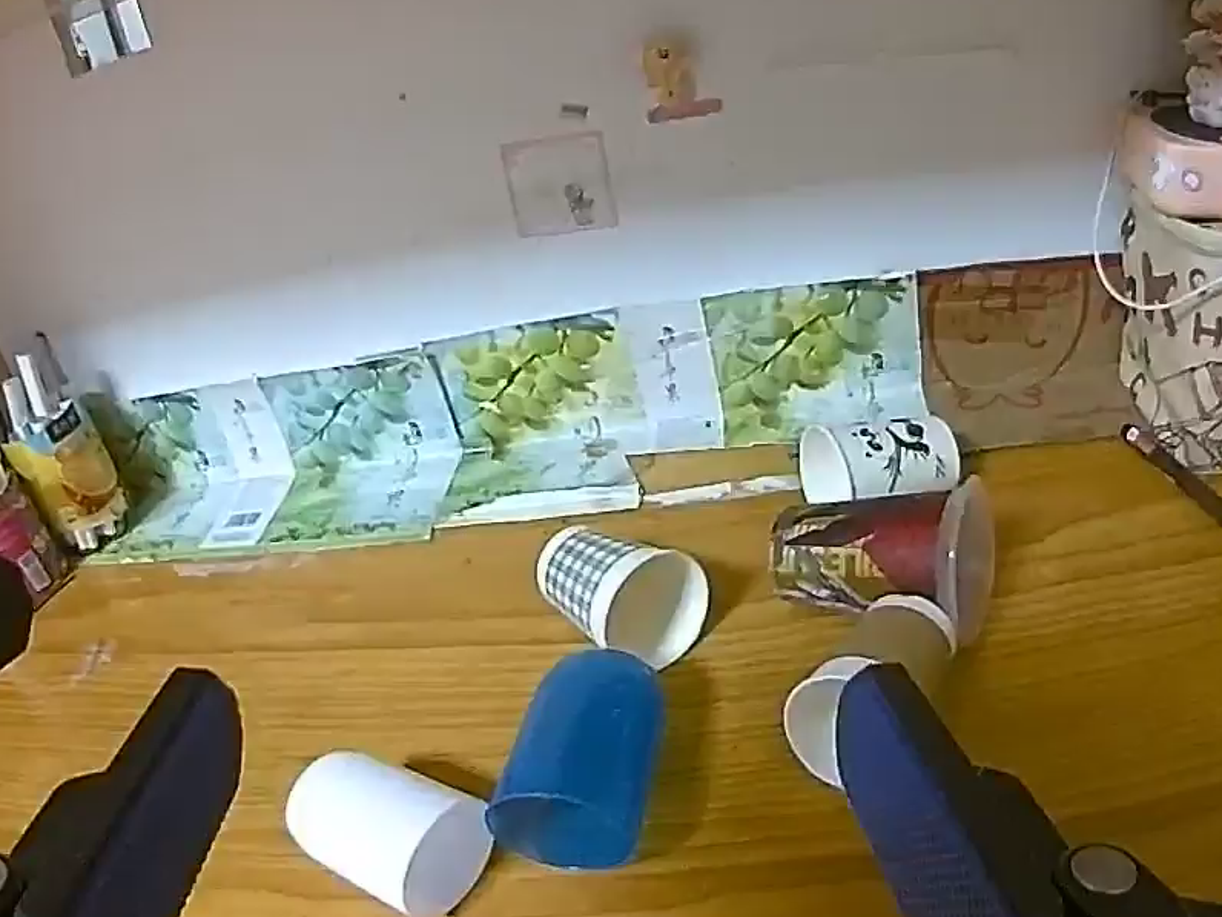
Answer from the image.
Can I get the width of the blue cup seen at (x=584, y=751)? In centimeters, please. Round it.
Just about 6 cm.
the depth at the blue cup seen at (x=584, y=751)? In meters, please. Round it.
It's about 0.41 m away.
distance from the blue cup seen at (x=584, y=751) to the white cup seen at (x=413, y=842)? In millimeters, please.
Just about 86 mm.
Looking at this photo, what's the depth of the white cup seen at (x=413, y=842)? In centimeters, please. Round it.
It's about 38 cm away.
